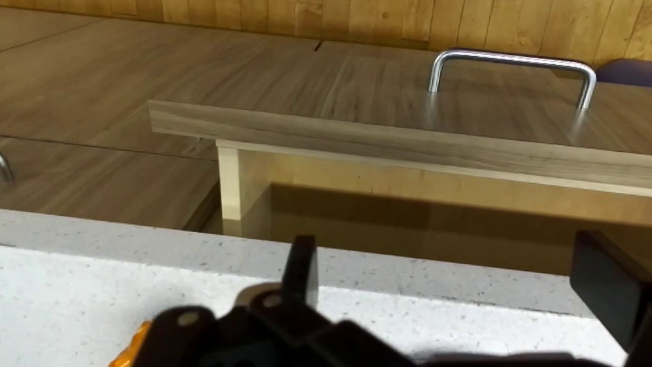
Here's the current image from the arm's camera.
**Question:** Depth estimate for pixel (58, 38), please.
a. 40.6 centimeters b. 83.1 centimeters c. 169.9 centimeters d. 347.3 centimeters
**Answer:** b. 83.1 centimeters

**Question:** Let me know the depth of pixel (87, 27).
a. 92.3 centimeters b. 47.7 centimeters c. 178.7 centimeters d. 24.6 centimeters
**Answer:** a. 92.3 centimeters

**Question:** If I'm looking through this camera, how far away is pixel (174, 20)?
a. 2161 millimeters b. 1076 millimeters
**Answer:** b. 1076 millimeters

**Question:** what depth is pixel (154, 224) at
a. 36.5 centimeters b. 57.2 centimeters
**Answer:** a. 36.5 centimeters

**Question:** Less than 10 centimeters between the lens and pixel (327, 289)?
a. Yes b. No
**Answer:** b. No

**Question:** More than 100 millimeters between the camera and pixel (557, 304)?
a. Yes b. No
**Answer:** a. Yes

